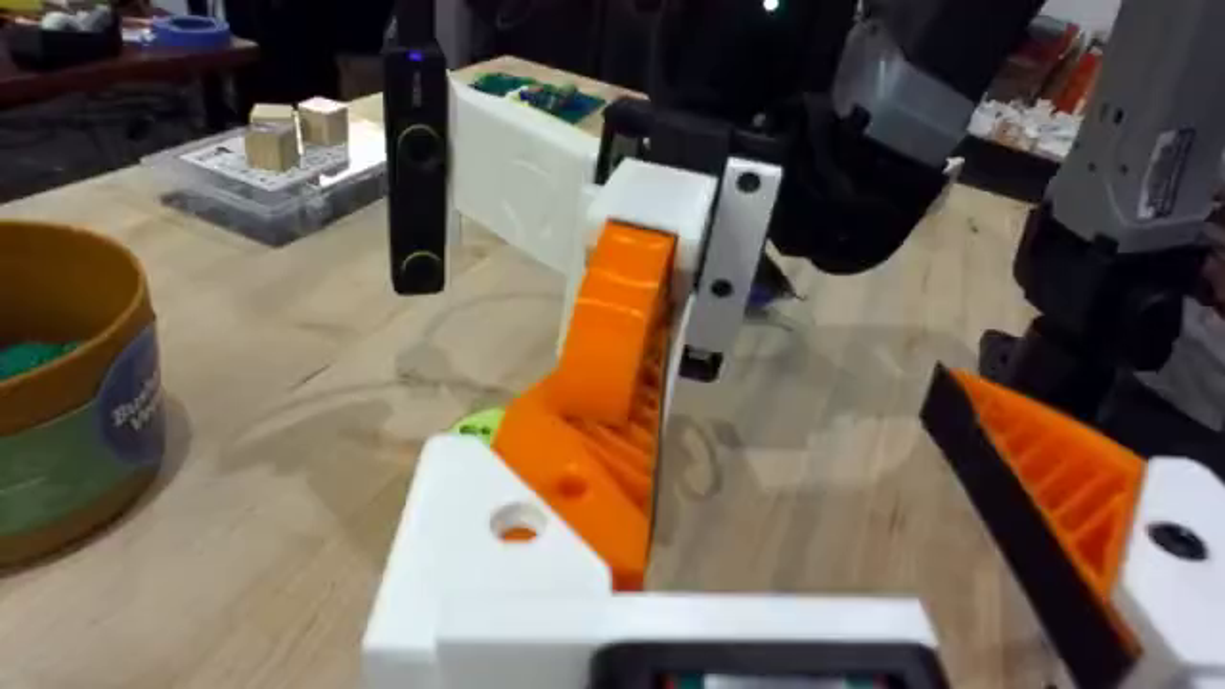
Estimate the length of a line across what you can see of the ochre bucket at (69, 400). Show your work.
True size: about 13.7 cm
Edge pixels: (83, 230), (83, 538)
Apparent size = 538 - 230 = 308 px
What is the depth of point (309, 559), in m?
0.310
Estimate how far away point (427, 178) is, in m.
0.313
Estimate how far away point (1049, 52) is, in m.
1.628
